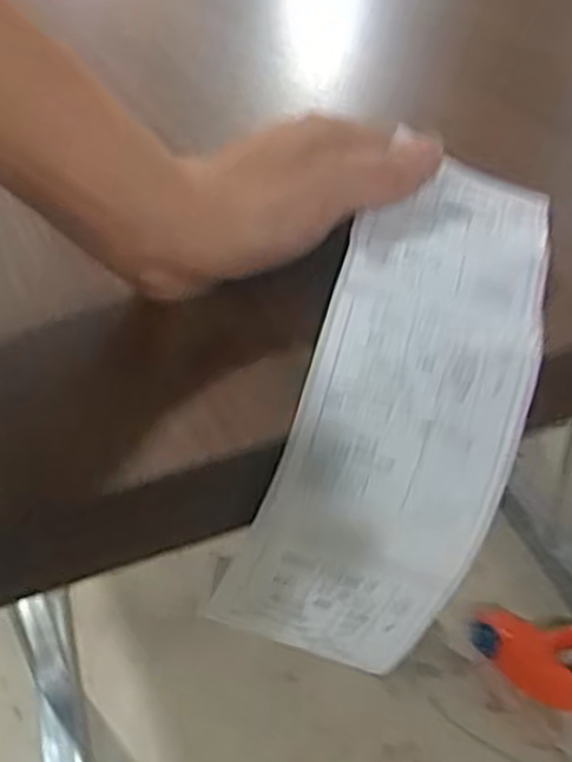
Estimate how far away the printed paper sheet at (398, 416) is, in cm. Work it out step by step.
Endpoints: (495, 179), (315, 656)
Real size: about 20.4 cm
Size in the image = sqrt((495 - 315)^2 + (656 - 179)^2) = 510 px
Focal length: about 890 px
Distance from the camera = focal length * real size / size in the image = 890 * 20.4 / 510 = 35.6 cm
